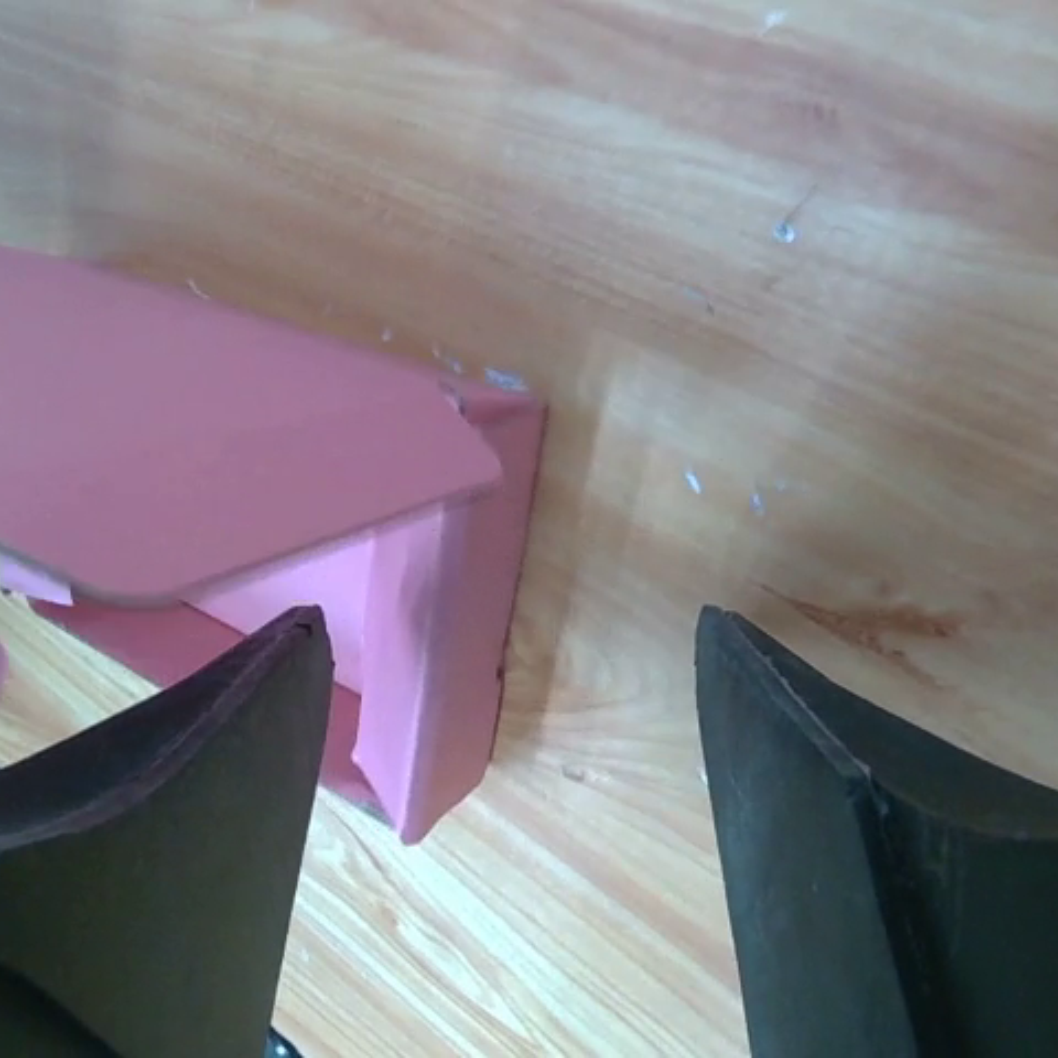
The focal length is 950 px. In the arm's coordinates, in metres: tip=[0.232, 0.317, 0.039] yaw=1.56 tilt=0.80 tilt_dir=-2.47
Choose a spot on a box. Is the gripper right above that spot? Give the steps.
Box: at (435, 640)
Spot straight below the gripper: (563, 585)
Gap right in the picture ≈ -0.011 m
Gap up in the picture ≈ -0.004 m
Picture right, in the arm's axes = (cos(yaw), sin(yaw)) = (cos(1.56), sin(1.56)) = (0.011, 1.000)
Picture up, in the arm's axes = (-sin(yaw), cos(yaw)) = (-1.000, 0.011)
Move = gap right * picture right + gap up * picture up = -0.011 * (0.011, 1.000) + (-0.004) * (-1.000, 0.011) = (0.004, -0.011) m
Goal = tip + move = (0.232, 0.317) + (0.004, -0.011) = (0.236, 0.306) m
Distance to move = sqrt(0.004^2 + (-0.011)^2) = 0.012 m
Lined up (within 0.02 m)? 0.012 < 0.02, so yes
